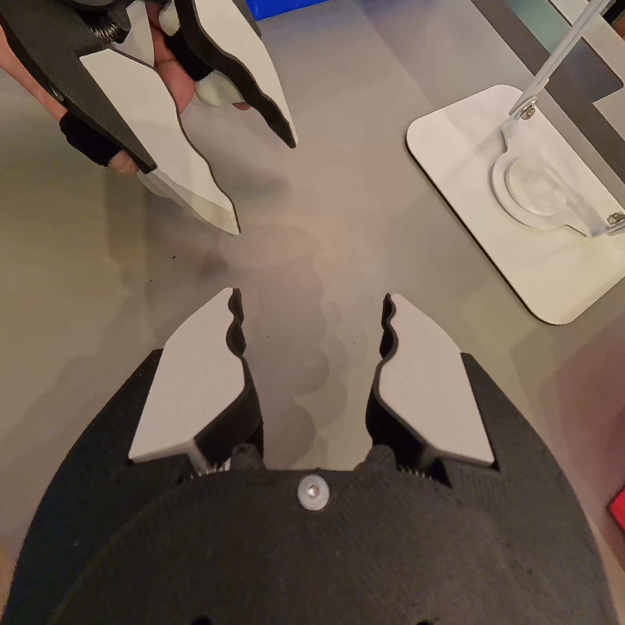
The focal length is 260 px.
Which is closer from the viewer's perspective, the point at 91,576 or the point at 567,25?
the point at 91,576

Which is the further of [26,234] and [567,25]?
[567,25]

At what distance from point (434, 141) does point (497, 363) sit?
0.681 feet

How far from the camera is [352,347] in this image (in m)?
0.192

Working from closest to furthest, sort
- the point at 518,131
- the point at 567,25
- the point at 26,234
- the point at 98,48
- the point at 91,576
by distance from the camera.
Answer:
the point at 91,576, the point at 98,48, the point at 26,234, the point at 518,131, the point at 567,25

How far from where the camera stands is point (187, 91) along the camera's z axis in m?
0.169

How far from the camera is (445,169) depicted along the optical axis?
0.790 feet

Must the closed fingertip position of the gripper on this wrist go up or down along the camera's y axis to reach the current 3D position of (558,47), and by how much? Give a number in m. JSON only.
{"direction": "up", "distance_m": 0.185}

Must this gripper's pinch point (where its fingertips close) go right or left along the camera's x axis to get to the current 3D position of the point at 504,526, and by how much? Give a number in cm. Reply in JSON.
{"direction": "right", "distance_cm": 3.5}

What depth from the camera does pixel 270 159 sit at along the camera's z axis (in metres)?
0.219

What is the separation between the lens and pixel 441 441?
0.062m

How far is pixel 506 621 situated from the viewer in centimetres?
3.6

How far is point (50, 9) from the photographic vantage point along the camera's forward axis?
3.66 inches

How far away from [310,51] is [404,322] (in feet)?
0.981

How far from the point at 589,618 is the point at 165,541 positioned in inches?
2.61

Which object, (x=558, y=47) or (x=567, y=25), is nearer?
(x=558, y=47)

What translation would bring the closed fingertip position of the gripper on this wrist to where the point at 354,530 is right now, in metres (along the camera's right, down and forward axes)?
(0.007, 0.047, -0.099)

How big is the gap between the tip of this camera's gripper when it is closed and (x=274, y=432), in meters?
0.096

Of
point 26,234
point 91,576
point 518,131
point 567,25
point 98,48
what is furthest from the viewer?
point 567,25

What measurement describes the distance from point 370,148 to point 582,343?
0.249m

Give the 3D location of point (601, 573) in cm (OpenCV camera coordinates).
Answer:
(4.9, 4.4, 4.4)

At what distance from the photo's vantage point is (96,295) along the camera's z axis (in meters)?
0.174

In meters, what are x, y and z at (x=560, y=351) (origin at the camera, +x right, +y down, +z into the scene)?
(0.206, 0.033, 0.217)

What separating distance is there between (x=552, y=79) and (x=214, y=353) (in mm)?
467

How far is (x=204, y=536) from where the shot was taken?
0.044 m

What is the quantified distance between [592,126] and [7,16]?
0.472 metres

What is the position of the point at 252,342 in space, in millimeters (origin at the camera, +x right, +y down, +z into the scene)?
(-42, 21, 182)
